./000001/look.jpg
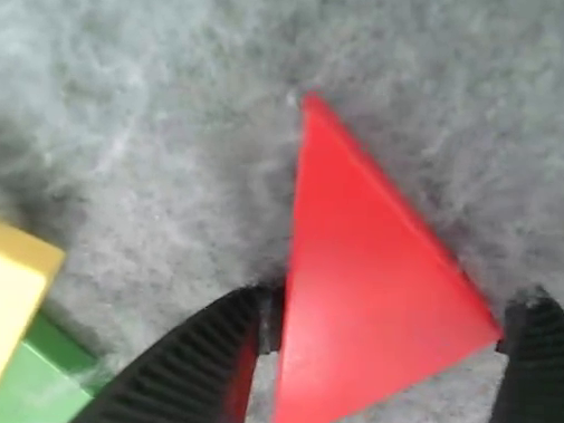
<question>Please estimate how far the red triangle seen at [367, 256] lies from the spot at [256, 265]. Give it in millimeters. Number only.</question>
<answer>27</answer>
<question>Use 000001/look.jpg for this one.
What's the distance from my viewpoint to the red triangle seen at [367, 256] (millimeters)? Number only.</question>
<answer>101</answer>
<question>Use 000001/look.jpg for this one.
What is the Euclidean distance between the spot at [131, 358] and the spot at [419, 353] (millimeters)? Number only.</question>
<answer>73</answer>
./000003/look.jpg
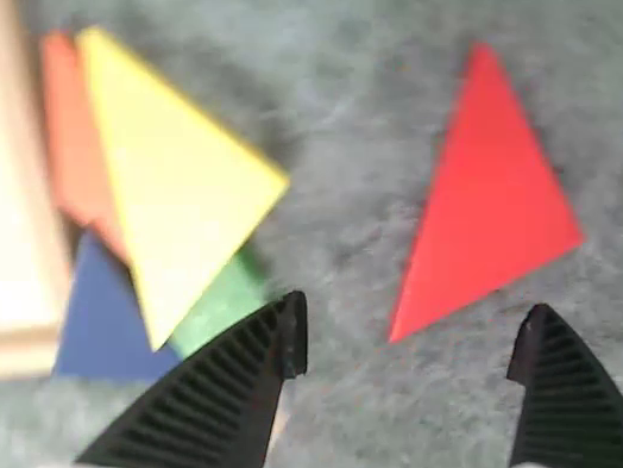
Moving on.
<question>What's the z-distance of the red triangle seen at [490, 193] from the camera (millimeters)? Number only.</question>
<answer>161</answer>
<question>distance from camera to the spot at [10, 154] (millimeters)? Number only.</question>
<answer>177</answer>
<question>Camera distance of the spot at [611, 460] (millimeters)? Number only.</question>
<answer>78</answer>
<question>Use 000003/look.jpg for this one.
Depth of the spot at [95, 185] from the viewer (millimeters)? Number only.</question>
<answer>168</answer>
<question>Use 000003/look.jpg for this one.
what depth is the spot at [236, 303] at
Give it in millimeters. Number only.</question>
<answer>178</answer>
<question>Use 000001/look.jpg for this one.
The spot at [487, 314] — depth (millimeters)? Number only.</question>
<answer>108</answer>
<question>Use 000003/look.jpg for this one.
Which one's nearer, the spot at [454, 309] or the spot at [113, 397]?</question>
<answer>spot at [454, 309]</answer>
